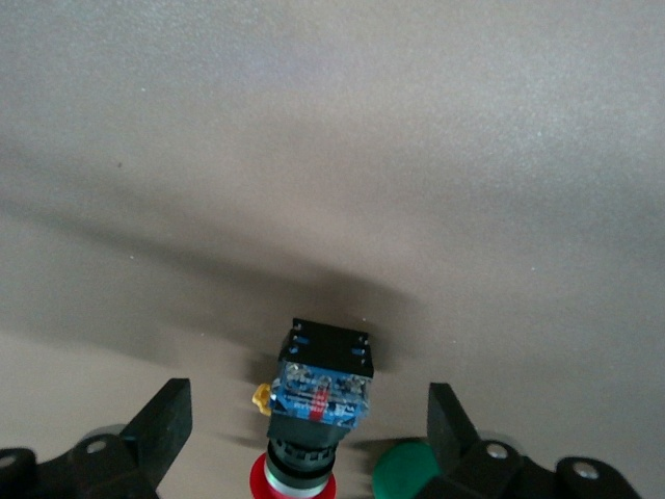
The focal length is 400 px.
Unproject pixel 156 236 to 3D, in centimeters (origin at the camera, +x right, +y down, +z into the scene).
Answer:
(-6.8, -0.7, 15.2)

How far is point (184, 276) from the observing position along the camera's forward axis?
159 mm

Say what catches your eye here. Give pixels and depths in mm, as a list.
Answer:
- red-capped button [317,389]: 146 mm

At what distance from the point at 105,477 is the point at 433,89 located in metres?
0.14

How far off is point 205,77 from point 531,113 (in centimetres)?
10.8

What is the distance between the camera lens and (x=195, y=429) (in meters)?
0.19

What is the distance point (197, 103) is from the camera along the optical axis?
133 millimetres

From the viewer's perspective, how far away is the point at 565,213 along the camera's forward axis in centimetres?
14.6

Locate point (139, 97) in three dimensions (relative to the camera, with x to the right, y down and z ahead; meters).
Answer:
(-0.065, -0.052, 0.133)

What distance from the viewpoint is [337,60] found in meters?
0.13

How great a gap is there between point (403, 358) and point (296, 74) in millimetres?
119

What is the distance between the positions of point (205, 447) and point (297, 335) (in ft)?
0.29

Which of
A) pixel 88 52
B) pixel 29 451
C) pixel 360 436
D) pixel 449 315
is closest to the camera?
pixel 29 451

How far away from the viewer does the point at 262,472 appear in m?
0.17

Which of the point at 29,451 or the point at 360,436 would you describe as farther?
the point at 360,436

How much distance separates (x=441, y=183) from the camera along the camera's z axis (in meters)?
0.14

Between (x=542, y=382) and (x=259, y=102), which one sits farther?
(x=542, y=382)

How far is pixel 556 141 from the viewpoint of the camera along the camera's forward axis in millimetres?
136
